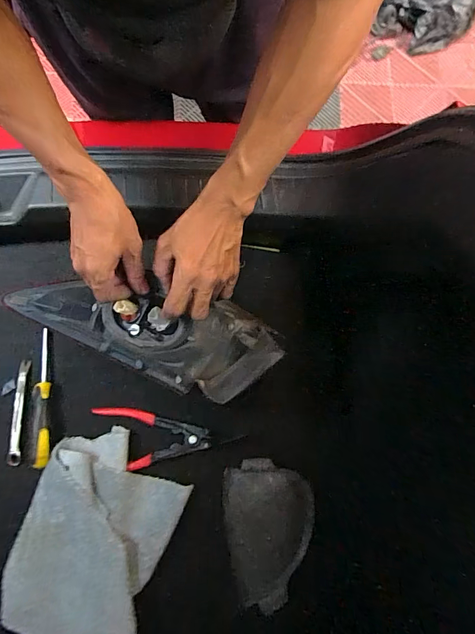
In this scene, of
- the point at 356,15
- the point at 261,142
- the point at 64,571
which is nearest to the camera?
the point at 356,15

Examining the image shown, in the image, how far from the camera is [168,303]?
0.415 meters

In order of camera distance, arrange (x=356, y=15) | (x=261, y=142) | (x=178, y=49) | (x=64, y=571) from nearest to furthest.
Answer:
(x=356, y=15) → (x=261, y=142) → (x=178, y=49) → (x=64, y=571)

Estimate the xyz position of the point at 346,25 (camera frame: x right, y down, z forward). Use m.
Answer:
(0.089, -0.242, 0.293)

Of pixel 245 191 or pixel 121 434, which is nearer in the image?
pixel 245 191

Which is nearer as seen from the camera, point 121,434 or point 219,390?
point 219,390

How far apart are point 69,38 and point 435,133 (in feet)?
1.544

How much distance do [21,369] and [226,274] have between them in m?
0.372

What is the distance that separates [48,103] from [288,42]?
0.236 metres

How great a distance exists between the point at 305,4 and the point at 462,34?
1590 mm

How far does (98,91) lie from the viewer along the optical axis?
0.540 meters

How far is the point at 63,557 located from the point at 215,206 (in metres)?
0.481

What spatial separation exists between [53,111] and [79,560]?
21.09 inches

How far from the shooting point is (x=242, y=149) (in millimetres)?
362

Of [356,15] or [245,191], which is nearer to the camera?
[356,15]

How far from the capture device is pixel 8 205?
54.9cm

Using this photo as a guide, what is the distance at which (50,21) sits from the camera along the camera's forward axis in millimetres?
435

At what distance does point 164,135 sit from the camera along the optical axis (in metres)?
0.627

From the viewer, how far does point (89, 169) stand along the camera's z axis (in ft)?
1.235

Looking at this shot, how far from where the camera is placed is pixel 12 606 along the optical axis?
1.617 feet

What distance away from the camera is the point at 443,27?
4.399 ft

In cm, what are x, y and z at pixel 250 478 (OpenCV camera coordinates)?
(1.5, 22.1, 55.3)

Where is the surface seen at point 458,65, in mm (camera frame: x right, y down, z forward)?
(834, -957, 1384)
